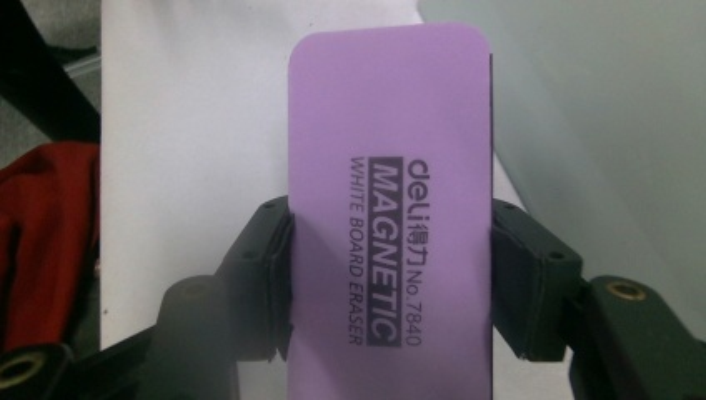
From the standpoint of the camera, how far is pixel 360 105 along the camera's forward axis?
0.257ft

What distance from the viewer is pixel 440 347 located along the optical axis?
0.246ft

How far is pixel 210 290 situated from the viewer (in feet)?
0.212

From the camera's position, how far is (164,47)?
0.695ft

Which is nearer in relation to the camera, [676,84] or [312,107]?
[312,107]

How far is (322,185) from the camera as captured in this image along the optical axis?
81mm

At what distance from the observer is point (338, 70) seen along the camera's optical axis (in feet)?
0.259

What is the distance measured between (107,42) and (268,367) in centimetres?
21.4

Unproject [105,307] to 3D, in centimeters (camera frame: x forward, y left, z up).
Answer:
(15.5, 10.7, -4.7)

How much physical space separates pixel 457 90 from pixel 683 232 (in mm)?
85

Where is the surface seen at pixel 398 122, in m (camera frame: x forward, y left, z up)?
(0.077, -0.010, 0.016)

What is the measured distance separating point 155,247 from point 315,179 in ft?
0.387

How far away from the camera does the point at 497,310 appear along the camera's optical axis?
3.19 inches

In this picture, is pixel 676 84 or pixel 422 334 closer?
pixel 422 334

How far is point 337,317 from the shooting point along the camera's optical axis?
0.080 m

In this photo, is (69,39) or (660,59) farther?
(69,39)

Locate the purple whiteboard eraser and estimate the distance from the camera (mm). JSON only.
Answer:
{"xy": [388, 225], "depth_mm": 78}

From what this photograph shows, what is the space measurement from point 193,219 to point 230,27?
0.120m
